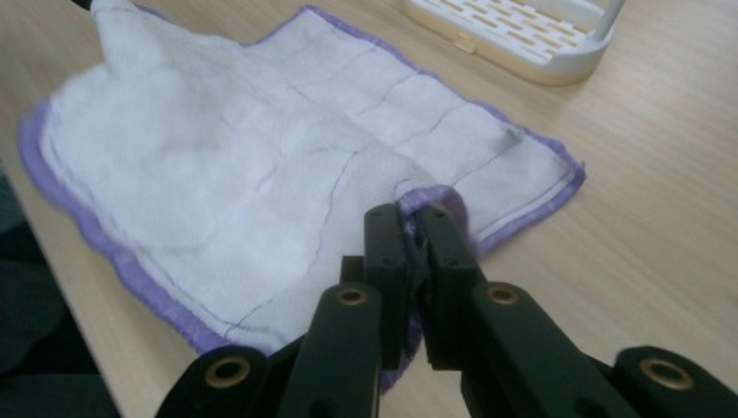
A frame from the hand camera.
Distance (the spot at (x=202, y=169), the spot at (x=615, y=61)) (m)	0.29
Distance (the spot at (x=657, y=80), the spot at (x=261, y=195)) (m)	0.27
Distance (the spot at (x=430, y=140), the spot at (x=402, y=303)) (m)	0.18
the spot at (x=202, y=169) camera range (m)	0.19
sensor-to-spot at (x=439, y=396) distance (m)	0.17
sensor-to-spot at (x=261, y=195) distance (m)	0.19
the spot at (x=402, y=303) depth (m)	0.08
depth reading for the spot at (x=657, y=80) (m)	0.26
